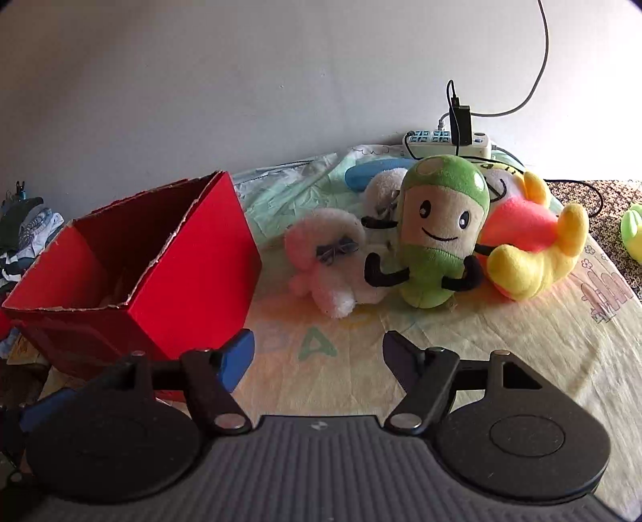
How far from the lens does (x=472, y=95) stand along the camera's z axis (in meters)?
0.496

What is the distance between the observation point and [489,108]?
508 millimetres

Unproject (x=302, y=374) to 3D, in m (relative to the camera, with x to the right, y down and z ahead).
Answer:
(-0.015, 0.096, 0.240)

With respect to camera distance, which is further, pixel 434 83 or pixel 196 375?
pixel 434 83

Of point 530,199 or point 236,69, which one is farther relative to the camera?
point 236,69

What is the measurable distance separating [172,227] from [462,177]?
321mm

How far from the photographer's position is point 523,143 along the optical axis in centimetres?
54.5

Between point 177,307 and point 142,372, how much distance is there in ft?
0.446

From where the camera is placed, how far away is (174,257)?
0.196 m

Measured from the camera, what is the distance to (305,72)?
495 mm

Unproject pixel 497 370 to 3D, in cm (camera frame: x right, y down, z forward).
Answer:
(5.1, 3.1, 7.2)

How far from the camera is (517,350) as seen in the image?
204mm

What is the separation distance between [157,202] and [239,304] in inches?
6.33

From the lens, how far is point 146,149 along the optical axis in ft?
1.921

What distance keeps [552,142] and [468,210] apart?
0.616 meters

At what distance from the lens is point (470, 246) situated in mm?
217

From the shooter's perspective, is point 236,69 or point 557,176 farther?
point 557,176
